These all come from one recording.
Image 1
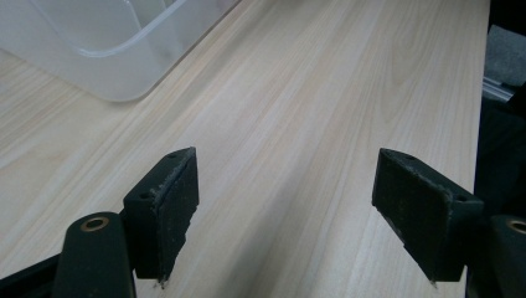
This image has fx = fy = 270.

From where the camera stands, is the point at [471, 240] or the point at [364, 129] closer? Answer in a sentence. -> Out of the point at [471, 240] and the point at [364, 129], closest to the camera is the point at [471, 240].
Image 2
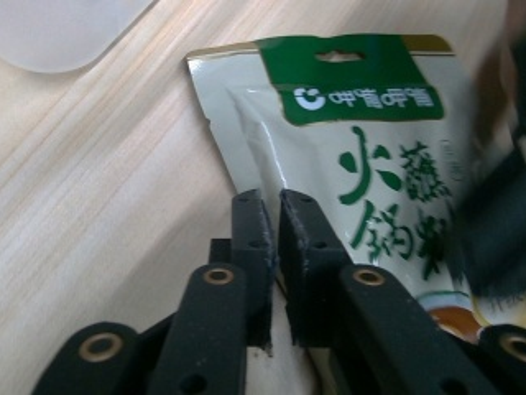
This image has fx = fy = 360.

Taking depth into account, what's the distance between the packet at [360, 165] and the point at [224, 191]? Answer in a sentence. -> The straight-line distance between the packet at [360, 165] and the point at [224, 191] is 4.8 cm.
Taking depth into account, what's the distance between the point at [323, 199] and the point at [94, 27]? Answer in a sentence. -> The direct distance between the point at [323, 199] and the point at [94, 27] works out to 10.6 cm.
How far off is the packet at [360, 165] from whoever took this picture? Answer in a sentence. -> The photo places the packet at [360, 165] at a depth of 12.4 cm.
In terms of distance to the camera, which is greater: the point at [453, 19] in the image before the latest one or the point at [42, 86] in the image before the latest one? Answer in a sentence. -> As for the point at [453, 19] in the image before the latest one and the point at [42, 86] in the image before the latest one, the farther away is the point at [453, 19] in the image before the latest one.
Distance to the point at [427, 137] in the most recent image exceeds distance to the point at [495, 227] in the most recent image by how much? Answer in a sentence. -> The depth offset of the point at [427, 137] in the most recent image relative to the point at [495, 227] in the most recent image is 2.9 cm.
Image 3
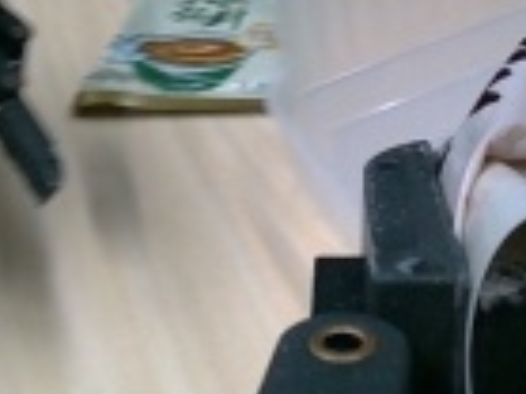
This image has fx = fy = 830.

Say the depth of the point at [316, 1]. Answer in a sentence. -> From the lens, the point at [316, 1] is about 34.5 cm away.
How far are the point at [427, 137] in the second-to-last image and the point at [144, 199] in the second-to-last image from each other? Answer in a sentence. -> Between the point at [427, 137] in the second-to-last image and the point at [144, 199] in the second-to-last image, the distance is 10.9 cm.
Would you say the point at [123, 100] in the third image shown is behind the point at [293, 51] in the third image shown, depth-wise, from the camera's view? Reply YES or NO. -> YES.
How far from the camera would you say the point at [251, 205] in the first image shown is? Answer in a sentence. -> The z-distance from the camera to the point at [251, 205] in the first image shown is 16.0 cm.
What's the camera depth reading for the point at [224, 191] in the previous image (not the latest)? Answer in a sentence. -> By my estimate, the point at [224, 191] in the previous image (not the latest) is 12.9 cm from the camera.
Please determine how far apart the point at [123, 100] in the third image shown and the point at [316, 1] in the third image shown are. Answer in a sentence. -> Going straight from the point at [123, 100] in the third image shown to the point at [316, 1] in the third image shown covers 13.4 cm.
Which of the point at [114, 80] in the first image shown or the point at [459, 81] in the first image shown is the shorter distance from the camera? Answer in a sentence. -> Comparing the point at [114, 80] in the first image shown and the point at [459, 81] in the first image shown, the smaller distance from the camera belongs to the point at [114, 80] in the first image shown.
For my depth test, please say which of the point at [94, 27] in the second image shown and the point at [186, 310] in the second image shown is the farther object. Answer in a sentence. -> From the camera's viewpoint, the farther of the point at [94, 27] in the second image shown and the point at [186, 310] in the second image shown is the point at [94, 27] in the second image shown.
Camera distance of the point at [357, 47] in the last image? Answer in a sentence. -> Measured from the camera, the point at [357, 47] in the last image is 36.3 cm away.
